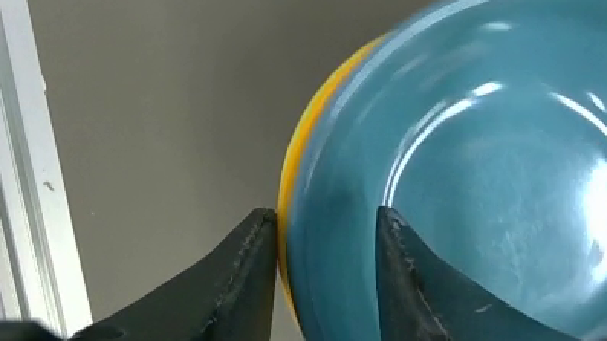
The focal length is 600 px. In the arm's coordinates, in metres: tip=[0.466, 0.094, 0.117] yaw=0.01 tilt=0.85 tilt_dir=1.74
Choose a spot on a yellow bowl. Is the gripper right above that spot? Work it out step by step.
Yellow bowl: pixel (283, 228)
Going straight down, the gripper lands at: (323, 223)
Error right in the picture ≈ -0.006 m
Error up in the picture ≈ 0.001 m
Picture right, in the arm's axes = (cos(yaw), sin(yaw)) = (cos(0.01), sin(0.01)) = (1.000, 0.010)
Picture up, in the arm's axes = (-sin(yaw), cos(yaw)) = (-0.010, 1.000)
Move = error right × picture right + error up × picture up = -0.006 × (1.000, 0.010) + 0.001 × (-0.010, 1.000) = (-0.006, 0.001) m
Goal = tip + move = (0.466, 0.094) + (-0.006, 0.001) = (0.460, 0.095) m
Length of the move = √((-0.006)² + 0.001²) = 0.006 m
Lined up (within 0.02 m)? 0.006 < 0.02, so yes
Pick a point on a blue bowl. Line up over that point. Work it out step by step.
Blue bowl: pixel (581, 138)
Going straight down, the gripper lands at: (323, 223)
Error right in the picture ≈ 0.064 m
Error up in the picture ≈ 0.021 m
Picture right, in the arm's axes = (cos(yaw), sin(yaw)) = (cos(0.01), sin(0.01)) = (1.000, 0.010)
Picture up, in the arm's axes = (-sin(yaw), cos(yaw)) = (-0.010, 1.000)
Move = error right × picture right + error up × picture up = 0.064 × (1.000, 0.010) + 0.021 × (-0.010, 1.000) = (0.064, 0.022) m
Goal = tip + move = (0.466, 0.094) + (0.064, 0.022) = (0.530, 0.116) m
Length of the move = √(0.064² + 0.022²) = 0.068 m
Lined up before the move (within 0.02 m)? 0.068 ≥ 0.02, so no
